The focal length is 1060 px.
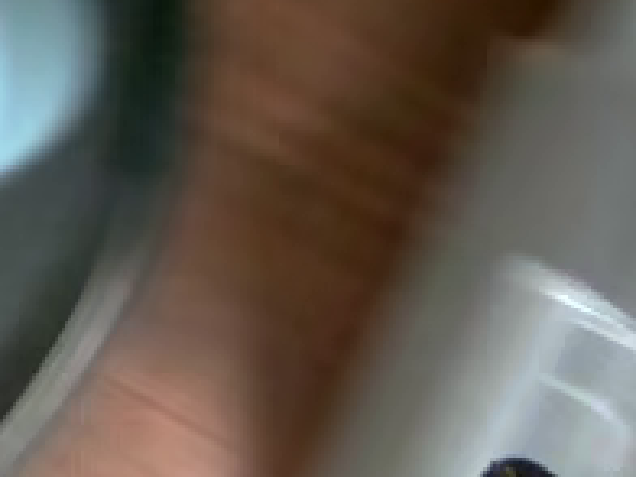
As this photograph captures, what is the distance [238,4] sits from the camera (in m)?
0.251

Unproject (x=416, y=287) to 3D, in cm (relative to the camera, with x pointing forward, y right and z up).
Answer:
(26.8, 2.2, -1.1)

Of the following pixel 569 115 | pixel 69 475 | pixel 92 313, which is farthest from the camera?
pixel 69 475

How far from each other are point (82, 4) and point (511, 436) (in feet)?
0.428

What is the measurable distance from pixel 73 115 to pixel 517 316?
11.0 cm

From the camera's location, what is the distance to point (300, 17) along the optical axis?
0.254m

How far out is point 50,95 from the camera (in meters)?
0.218

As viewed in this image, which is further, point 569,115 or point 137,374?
point 137,374

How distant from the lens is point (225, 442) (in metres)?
0.279

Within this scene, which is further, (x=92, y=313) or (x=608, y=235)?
(x=92, y=313)

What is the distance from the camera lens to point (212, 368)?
27.3cm

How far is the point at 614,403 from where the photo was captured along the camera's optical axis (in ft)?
0.650

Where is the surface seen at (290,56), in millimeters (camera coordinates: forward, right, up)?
(256, -7, 44)

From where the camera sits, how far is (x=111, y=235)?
25.1 cm

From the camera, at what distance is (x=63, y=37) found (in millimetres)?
229

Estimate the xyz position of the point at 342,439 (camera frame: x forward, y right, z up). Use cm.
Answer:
(27.4, 0.4, -4.9)

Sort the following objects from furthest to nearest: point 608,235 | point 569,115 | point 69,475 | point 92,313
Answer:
point 69,475, point 92,313, point 569,115, point 608,235

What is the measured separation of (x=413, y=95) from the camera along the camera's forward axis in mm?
262

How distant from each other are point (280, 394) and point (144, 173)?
6.9cm

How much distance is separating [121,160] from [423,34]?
0.077 metres

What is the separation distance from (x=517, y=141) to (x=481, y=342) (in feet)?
0.163
